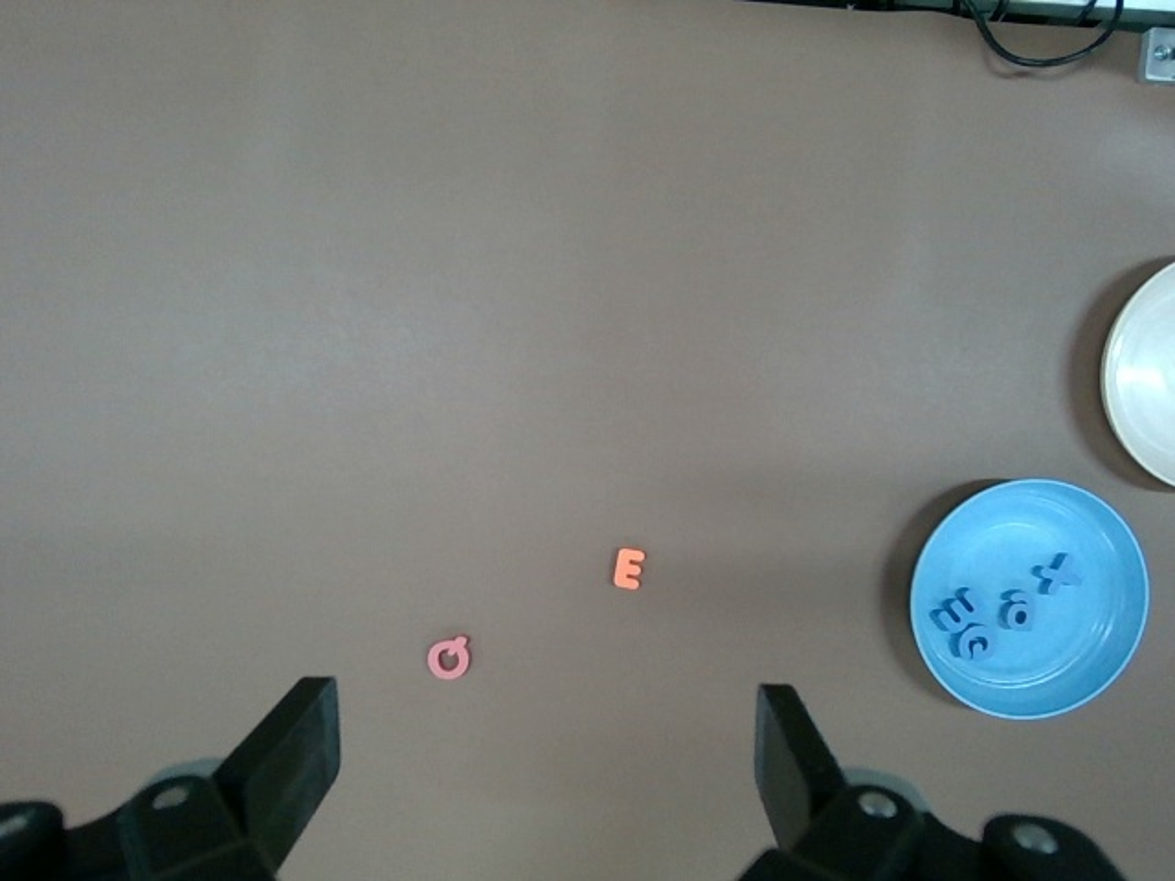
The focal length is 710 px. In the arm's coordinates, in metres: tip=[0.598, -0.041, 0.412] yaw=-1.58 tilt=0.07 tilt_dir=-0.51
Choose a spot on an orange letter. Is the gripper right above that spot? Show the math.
Orange letter: pixel (630, 558)
Where the gripper would land: (563, 513)
Offset right in the image ~ 0.053 m
Offset up in the image ~ -0.037 m
Image right, in the arm's axes = (cos(yaw), sin(yaw)) = (cos(-1.58), sin(-1.58)) = (-0.009, -1.000)
Image up, in the arm's axes = (-sin(yaw), cos(yaw)) = (1.000, -0.009)
Move = offset right * image right + offset up * image up = 0.053 * (-0.009, -1.000) + (-0.037) * (1.000, -0.009) = (-0.037, -0.053) m
Goal = tip + move = (0.598, -0.041) + (-0.037, -0.053) = (0.561, -0.094) m
Distance to move = sqrt((-0.037)**2 + (-0.053)**2) = 0.065 m
Lined up (within 0.02 m)? 0.065 >= 0.02, so no
